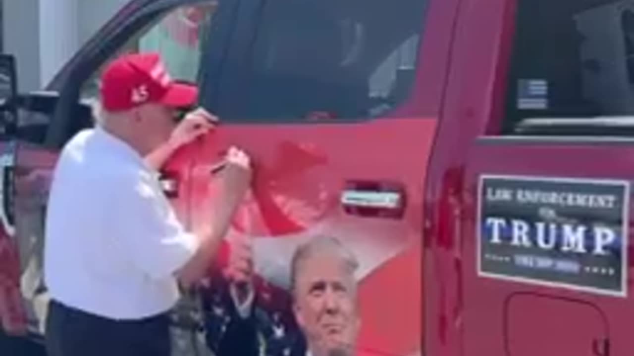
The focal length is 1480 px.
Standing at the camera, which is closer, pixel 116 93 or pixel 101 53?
pixel 116 93

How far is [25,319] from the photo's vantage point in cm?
572

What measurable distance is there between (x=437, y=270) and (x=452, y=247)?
79 mm

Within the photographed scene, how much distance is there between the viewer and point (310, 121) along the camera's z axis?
13.6 ft

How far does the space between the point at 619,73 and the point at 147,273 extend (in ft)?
4.47

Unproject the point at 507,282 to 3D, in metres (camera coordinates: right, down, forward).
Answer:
(0.43, 0.23, 3.32)

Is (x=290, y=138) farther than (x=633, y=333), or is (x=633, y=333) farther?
(x=290, y=138)

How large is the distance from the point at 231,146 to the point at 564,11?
1100mm

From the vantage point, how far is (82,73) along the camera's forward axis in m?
5.50

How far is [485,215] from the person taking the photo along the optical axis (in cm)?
338

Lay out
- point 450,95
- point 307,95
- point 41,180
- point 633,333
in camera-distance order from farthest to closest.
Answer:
1. point 41,180
2. point 307,95
3. point 450,95
4. point 633,333

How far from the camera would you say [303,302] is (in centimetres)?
399

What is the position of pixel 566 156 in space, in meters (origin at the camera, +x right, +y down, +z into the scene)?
(0.55, -0.05, 3.24)

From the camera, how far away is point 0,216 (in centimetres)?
571

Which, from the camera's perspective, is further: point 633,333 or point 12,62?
point 12,62

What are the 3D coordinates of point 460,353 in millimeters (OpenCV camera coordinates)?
(338, 414, 3482)

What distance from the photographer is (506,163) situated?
11.0ft

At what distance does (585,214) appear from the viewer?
3.13m

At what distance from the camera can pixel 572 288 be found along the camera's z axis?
3.17 meters

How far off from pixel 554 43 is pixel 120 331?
1.37 metres

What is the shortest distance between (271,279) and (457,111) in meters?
0.87

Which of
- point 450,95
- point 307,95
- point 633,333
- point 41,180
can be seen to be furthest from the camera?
point 41,180

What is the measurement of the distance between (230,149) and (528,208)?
1.30 m
